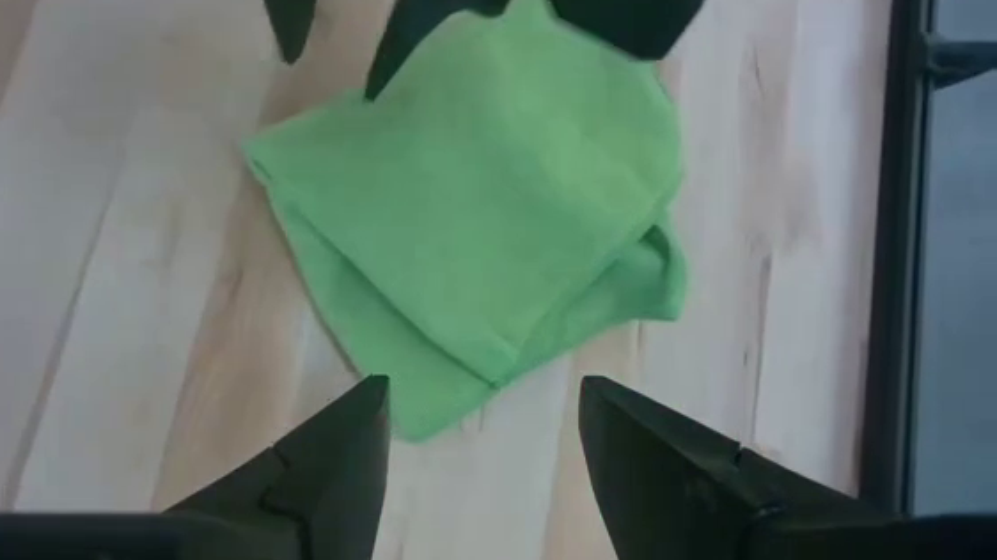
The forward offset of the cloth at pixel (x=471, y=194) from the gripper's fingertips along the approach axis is 18 cm.
